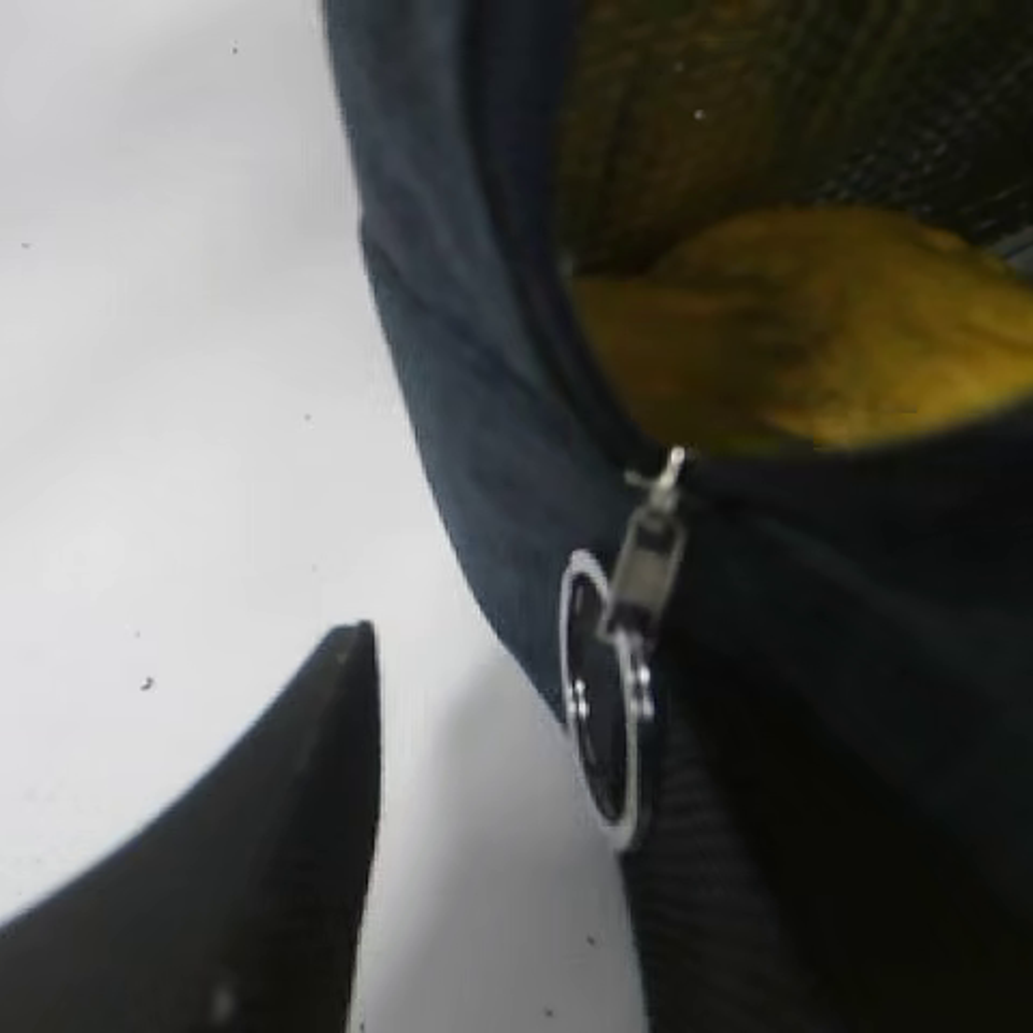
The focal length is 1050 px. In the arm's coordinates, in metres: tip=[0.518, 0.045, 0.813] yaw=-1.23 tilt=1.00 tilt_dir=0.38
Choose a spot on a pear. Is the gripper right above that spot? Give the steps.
Pear: pixel (846, 328)
Where the gripper would land: (510, 818)
Error right in the picture ≈ 0.046 m
Error up in the picture ≈ 0.045 m
Picture right, in the arm's axes = (cos(yaw), sin(yaw)) = (cos(-1.23), sin(-1.23)) = (0.334, -0.942)
Picture up, in the arm's axes = (-sin(yaw), cos(yaw)) = (0.942, 0.334)
Move = error right * picture right + error up * picture up = 0.046 * (0.334, -0.942) + 0.045 * (0.942, 0.334) = (0.058, -0.028) m
Target = tip + move = (0.518, 0.045) + (0.058, -0.028) = (0.576, 0.017) m
Length of the move = sqrt(0.058^2 + (-0.028)^2) = 0.064 m
Lined up (within 0.02 m)? 0.064 >= 0.02, so no
